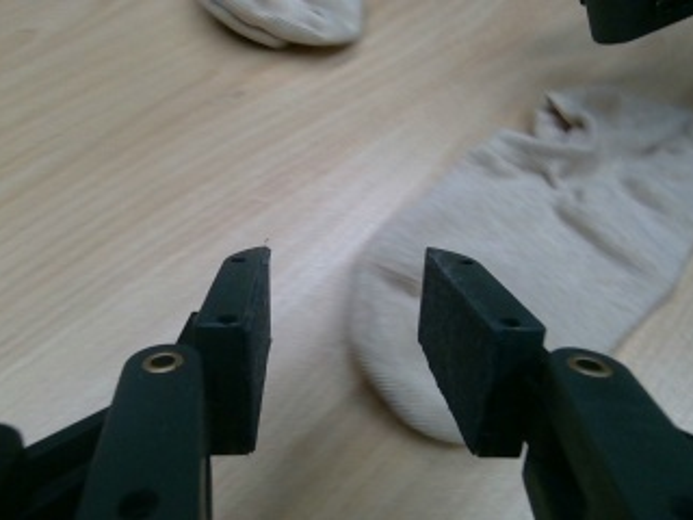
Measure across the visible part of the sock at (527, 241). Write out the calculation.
Real span ≈ 8.6 cm
Edges: (465, 158), (610, 351)
Span in pixels = √((610 − 465)² + (351 − 158)²) = 241 px
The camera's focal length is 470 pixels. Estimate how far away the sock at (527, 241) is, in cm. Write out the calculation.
Depth = focal length × real span ÷ span in pixels = 470 × 8.6 ÷ 241 = 16.8 cm
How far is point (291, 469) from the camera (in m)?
0.13
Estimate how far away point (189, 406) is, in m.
0.06
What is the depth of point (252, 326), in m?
0.08
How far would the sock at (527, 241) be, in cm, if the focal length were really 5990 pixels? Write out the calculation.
Depth = focal length × real span ÷ span in pixels = 5990 × 8.6 ÷ 241 = 213.8 cm
